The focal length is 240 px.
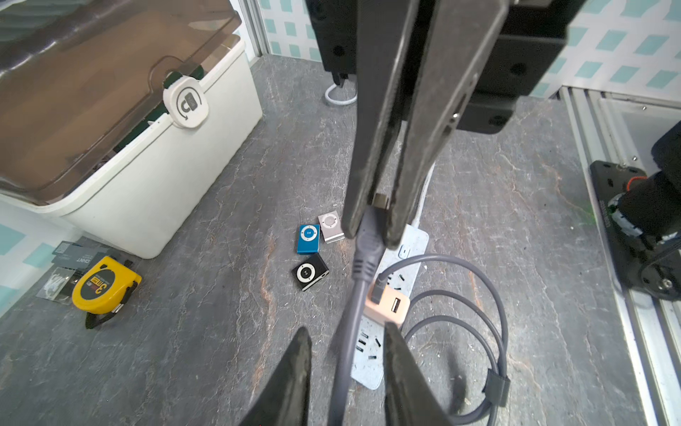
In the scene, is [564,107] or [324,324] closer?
[324,324]

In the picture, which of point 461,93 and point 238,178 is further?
point 238,178

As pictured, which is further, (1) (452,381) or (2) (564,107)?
(2) (564,107)

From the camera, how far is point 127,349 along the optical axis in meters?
0.269

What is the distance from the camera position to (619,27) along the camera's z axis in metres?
0.417

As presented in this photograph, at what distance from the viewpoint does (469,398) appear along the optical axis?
0.238 m

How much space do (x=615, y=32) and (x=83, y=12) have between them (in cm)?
75.8

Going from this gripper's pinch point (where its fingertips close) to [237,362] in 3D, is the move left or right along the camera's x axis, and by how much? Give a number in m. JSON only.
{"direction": "left", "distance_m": 0.117}

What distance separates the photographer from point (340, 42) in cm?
10.9

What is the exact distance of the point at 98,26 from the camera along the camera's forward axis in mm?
215

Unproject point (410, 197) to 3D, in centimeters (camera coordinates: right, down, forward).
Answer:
(2.2, -0.3, 8.0)

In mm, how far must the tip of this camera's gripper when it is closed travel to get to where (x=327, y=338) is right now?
197

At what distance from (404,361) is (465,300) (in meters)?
0.229

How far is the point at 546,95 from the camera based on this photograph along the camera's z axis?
0.531 meters

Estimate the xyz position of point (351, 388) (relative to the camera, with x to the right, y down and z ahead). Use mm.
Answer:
(8, 175, 245)

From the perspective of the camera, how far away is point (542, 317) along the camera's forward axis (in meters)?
0.275

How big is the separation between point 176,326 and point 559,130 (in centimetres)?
67.2

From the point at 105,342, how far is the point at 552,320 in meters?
0.515

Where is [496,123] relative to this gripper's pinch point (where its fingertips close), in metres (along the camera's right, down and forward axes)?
(0.077, -0.090, 0.026)

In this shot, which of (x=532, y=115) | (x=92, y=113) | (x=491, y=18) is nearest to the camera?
(x=491, y=18)

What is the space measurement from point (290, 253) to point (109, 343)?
0.222 metres

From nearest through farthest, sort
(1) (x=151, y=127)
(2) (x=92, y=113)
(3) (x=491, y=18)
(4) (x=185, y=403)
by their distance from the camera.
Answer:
(3) (x=491, y=18)
(2) (x=92, y=113)
(4) (x=185, y=403)
(1) (x=151, y=127)

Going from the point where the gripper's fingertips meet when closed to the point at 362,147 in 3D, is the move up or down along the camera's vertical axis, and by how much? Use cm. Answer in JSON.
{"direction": "up", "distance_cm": 7.0}

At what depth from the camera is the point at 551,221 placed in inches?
13.39

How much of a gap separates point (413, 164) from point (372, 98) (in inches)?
1.02

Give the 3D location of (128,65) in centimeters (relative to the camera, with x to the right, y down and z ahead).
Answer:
(-21.8, -13.3, 24.0)

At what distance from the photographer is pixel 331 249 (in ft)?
1.074
